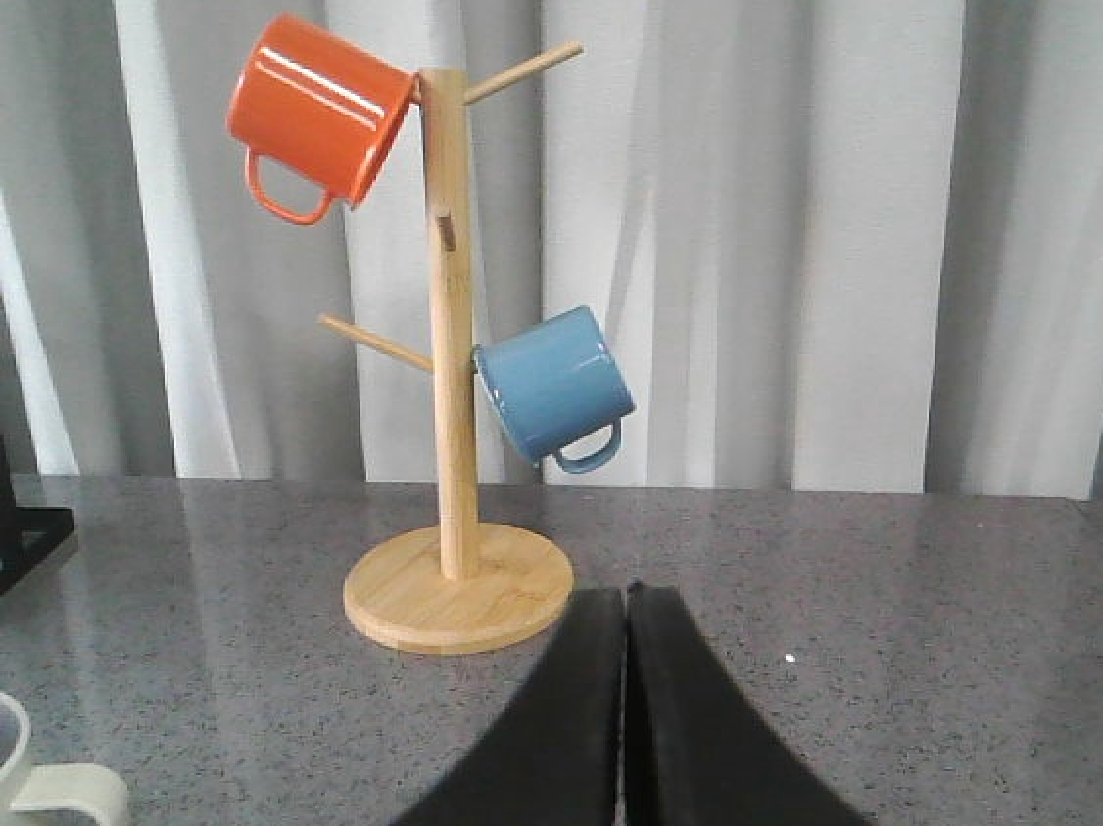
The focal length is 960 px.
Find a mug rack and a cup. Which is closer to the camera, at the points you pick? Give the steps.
Mug rack: pixel (463, 584), depth: about 55.5 cm
Cup: pixel (320, 106), depth: about 43.4 cm
Depths: 43.4 < 55.5
Answer: cup
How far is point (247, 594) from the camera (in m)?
0.56
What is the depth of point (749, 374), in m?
0.69
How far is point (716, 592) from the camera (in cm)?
57.5
